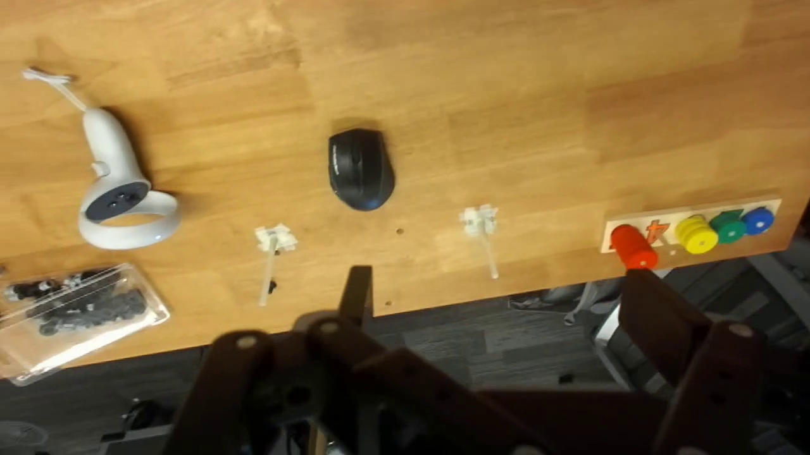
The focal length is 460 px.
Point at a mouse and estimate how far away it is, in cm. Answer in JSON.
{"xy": [361, 171], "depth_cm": 48.4}
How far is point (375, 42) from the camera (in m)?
0.43
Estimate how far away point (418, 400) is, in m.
0.08
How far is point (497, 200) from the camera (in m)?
0.56
